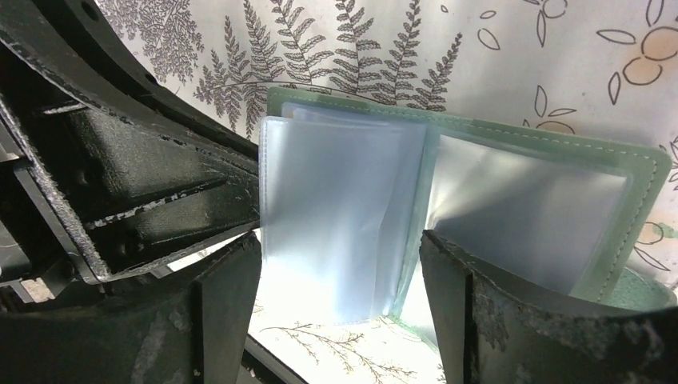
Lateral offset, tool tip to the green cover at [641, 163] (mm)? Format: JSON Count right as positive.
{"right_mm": 95}

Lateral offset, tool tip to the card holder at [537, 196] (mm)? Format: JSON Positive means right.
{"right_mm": 69}

